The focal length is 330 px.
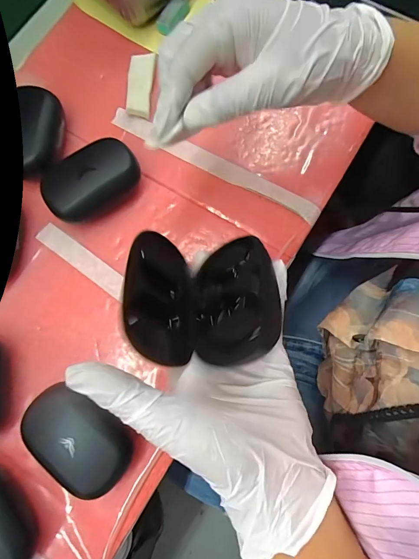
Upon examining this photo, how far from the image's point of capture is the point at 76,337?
28.6 centimetres

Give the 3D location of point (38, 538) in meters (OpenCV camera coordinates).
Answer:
(-0.129, 0.194, 0.247)

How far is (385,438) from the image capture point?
0.570ft

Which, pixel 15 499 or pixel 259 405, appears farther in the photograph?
pixel 15 499

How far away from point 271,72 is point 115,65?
231 millimetres

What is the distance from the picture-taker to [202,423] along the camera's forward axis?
16.3 centimetres

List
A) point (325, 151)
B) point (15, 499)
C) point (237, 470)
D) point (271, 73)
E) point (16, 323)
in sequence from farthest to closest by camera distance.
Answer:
1. point (325, 151)
2. point (16, 323)
3. point (15, 499)
4. point (271, 73)
5. point (237, 470)

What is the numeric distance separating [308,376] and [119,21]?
412 millimetres

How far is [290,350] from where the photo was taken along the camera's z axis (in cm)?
33.4

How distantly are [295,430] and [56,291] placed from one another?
228 millimetres

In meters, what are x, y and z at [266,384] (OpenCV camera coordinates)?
(0.034, 0.062, 0.194)

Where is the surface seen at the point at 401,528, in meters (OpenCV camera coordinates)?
(0.091, 0.118, 0.156)

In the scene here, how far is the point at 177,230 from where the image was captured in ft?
1.00

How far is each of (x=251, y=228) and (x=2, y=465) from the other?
0.938 feet

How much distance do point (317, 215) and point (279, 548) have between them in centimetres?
25.1

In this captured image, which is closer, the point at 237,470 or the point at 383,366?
the point at 237,470

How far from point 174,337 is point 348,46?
197 millimetres

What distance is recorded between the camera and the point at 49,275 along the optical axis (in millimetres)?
297

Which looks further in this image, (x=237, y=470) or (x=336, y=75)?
(x=336, y=75)

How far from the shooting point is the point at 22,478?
0.26m

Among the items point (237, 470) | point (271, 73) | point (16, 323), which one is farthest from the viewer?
point (16, 323)

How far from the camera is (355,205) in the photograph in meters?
0.48

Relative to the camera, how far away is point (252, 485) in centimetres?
16.4
